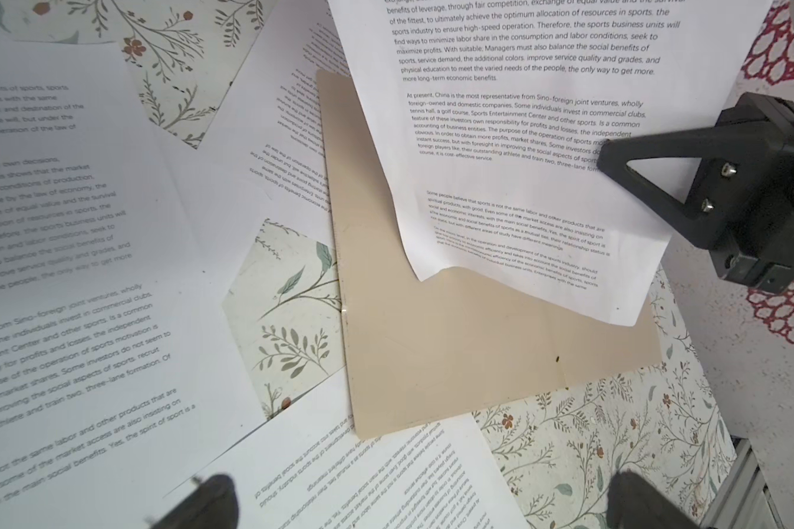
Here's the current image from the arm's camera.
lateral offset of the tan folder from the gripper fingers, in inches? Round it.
1 inch right

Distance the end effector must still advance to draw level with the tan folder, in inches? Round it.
About 9 inches

